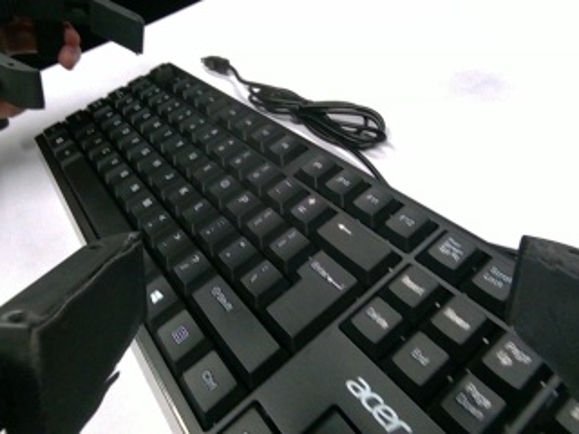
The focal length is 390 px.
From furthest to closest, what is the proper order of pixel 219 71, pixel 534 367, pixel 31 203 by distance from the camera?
1. pixel 219 71
2. pixel 31 203
3. pixel 534 367

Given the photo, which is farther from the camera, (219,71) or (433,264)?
(219,71)

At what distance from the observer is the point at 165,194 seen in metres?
0.22

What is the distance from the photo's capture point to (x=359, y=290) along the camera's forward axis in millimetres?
150

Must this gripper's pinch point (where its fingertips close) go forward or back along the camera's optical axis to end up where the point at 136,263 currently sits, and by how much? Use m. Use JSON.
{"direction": "back", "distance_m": 0.038}

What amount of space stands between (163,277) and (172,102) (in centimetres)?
16.0

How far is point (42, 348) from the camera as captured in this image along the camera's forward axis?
52mm

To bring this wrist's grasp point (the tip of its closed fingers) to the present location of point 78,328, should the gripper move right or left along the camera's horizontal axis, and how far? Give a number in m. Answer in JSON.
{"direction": "left", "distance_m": 0.039}

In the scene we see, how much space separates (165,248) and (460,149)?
16.5 cm

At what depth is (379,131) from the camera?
230mm

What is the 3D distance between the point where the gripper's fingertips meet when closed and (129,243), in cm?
5.4

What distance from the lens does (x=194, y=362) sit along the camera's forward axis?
14.5 centimetres

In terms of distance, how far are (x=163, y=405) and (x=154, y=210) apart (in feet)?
0.33

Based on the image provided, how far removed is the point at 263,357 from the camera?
0.14m

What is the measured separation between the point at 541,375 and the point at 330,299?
0.226 ft

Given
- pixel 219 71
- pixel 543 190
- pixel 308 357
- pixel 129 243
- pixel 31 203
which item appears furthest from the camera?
pixel 219 71

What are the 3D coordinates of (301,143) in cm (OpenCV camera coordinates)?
(0.7, -4.1, 22.0)

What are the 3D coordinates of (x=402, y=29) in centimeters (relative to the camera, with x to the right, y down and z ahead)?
(9.7, -16.1, 33.8)

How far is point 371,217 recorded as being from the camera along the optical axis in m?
0.17

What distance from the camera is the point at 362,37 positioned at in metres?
0.34

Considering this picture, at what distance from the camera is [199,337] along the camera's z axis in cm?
15.0

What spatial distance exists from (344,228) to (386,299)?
36mm

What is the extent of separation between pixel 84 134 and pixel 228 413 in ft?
0.79

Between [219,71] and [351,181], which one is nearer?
[351,181]

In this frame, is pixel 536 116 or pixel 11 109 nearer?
pixel 536 116

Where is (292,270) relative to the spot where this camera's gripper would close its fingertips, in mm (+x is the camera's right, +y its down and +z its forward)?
(-7, 16, 53)

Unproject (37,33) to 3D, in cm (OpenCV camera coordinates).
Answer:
(-17.3, -12.6, 26.6)
